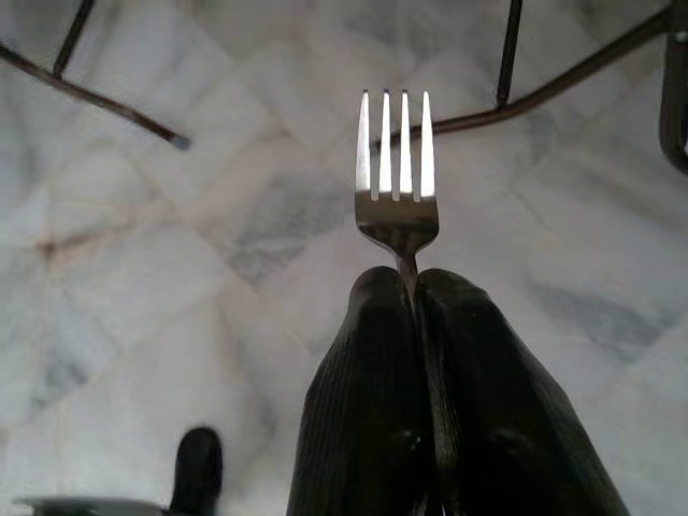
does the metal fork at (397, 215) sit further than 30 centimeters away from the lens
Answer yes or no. No.
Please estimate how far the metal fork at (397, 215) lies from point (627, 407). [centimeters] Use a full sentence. As the crow flies, the metal fork at (397, 215) to point (627, 407) is 70.8 centimeters.
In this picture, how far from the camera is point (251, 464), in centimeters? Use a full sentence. Measured from the camera, point (251, 464) is 66.0 centimeters away.
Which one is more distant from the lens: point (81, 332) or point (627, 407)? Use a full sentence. Looking at point (81, 332) and point (627, 407), the one further back is point (81, 332).
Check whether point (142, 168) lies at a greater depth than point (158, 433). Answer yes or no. Yes.
